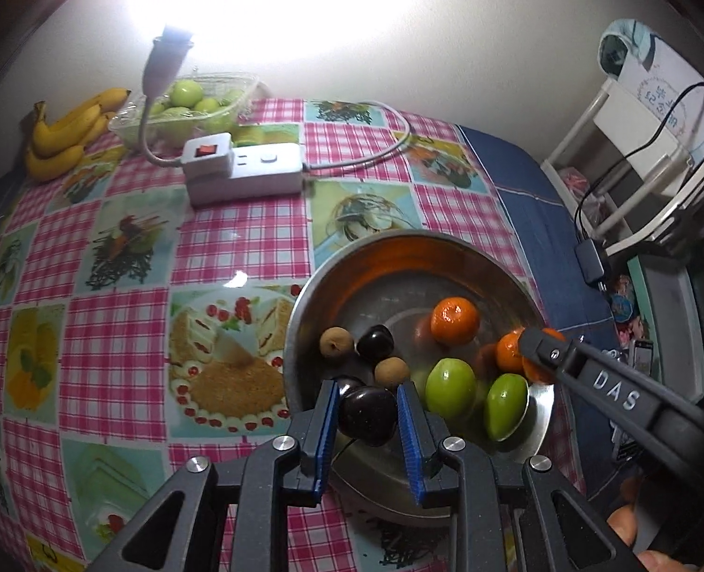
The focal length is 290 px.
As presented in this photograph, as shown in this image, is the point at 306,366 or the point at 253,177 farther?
the point at 253,177

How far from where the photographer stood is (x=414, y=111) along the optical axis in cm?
41.8

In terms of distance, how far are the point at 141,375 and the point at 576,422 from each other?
16.35 inches

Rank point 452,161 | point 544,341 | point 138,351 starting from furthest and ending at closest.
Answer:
point 452,161 → point 138,351 → point 544,341

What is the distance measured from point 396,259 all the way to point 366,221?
0.186 ft

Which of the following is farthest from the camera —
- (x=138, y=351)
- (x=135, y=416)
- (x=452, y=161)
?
(x=452, y=161)

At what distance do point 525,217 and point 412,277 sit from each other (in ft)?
0.771

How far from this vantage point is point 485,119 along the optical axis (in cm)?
43.2

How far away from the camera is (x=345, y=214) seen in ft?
0.897

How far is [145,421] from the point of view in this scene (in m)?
0.153

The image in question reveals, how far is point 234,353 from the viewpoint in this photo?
0.633 ft

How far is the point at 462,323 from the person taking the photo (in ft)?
0.670

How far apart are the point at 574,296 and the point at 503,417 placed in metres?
0.237

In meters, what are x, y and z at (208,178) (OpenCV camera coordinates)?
(-0.130, -0.100, 0.227)

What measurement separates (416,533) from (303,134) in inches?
16.82

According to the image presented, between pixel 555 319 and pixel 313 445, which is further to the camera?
pixel 555 319

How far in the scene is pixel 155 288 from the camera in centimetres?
20.0

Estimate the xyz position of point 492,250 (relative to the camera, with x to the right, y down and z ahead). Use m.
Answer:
(0.158, -0.043, 0.297)

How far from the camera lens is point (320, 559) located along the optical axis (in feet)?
0.427

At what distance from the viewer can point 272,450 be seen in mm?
71

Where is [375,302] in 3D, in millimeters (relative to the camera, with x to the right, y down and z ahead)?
(19, 14, 233)

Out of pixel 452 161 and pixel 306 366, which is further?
pixel 452 161

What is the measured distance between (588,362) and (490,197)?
32.0 centimetres
